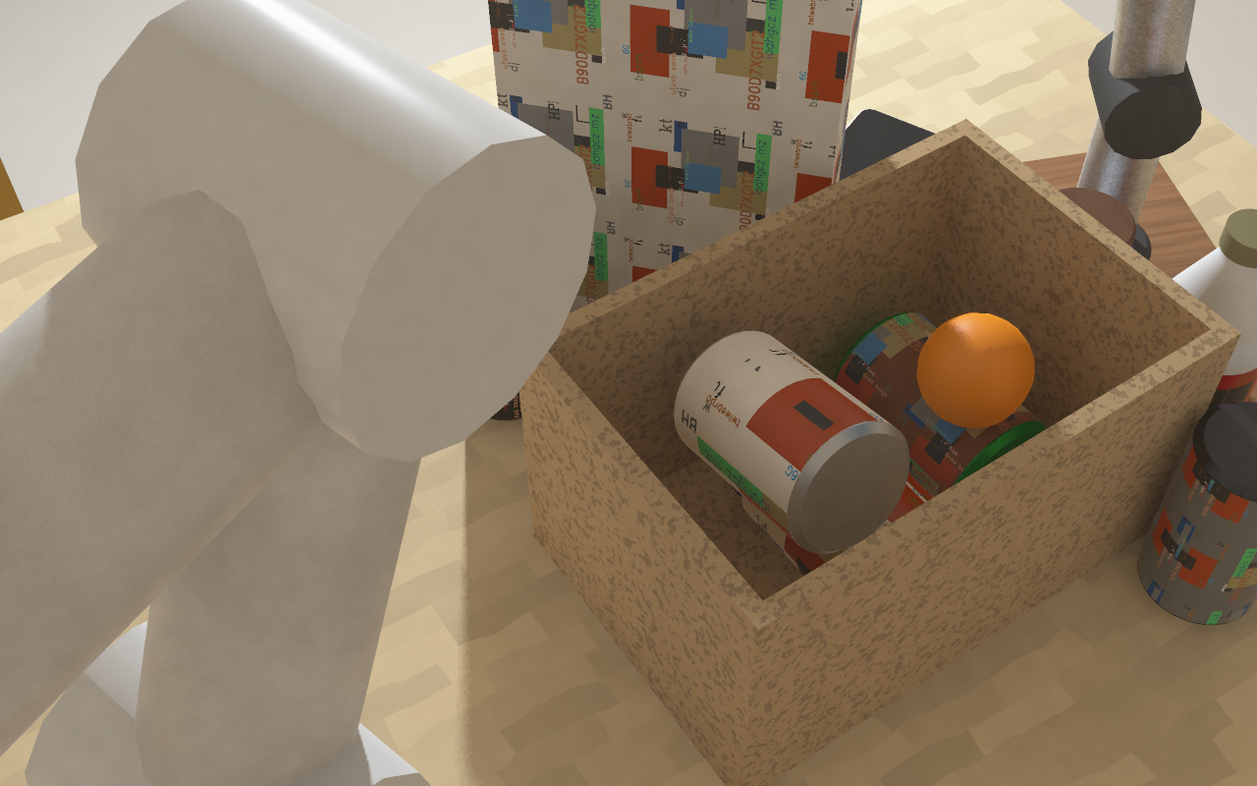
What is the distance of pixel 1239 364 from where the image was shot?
785mm

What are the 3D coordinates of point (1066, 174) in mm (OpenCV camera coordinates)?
(314, -157, 1065)

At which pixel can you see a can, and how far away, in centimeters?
(1208, 524), 76.3 centimeters

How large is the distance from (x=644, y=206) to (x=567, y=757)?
32.2 centimetres

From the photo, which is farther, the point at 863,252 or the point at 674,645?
the point at 863,252

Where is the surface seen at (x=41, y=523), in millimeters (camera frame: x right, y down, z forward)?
(-142, 31, 359)

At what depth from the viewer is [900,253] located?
878 mm

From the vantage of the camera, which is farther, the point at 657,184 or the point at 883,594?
the point at 657,184

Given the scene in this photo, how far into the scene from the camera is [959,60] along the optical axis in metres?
1.151

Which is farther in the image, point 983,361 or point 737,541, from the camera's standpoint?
point 737,541

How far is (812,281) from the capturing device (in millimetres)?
841

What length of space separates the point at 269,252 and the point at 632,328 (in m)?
0.396

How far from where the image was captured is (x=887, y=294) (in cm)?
90.0

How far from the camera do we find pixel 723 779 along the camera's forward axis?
76.4cm

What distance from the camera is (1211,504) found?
0.753m

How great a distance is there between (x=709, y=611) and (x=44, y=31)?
232.2 centimetres

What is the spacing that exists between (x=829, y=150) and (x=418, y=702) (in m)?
0.374

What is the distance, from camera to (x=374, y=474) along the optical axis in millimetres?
451
